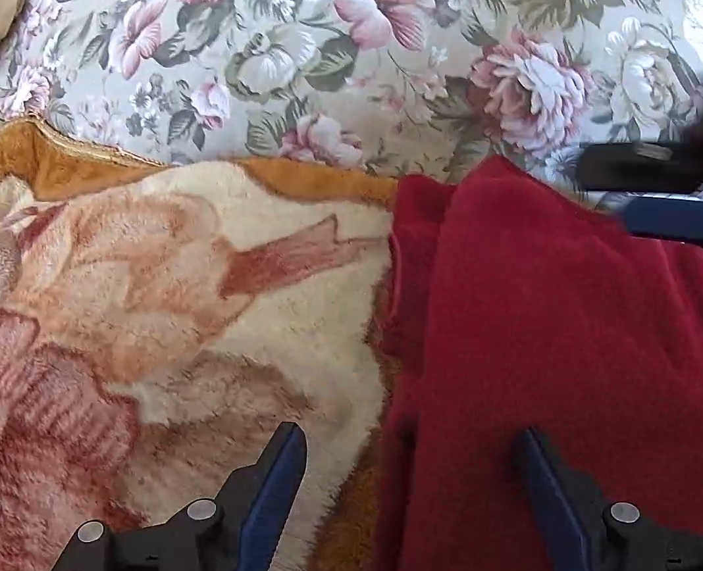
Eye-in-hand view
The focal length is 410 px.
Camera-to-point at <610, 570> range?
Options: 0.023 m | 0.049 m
0.049 m
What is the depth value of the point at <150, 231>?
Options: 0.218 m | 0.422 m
0.218 m
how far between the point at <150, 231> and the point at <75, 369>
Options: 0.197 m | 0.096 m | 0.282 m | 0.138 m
0.096 m
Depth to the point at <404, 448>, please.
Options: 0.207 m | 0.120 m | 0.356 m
0.120 m
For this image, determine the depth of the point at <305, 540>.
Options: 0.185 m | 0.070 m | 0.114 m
0.114 m
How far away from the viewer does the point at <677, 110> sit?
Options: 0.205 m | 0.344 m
0.205 m
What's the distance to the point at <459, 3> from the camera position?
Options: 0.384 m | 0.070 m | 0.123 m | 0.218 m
0.218 m
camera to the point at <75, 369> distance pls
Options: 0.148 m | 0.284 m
0.148 m
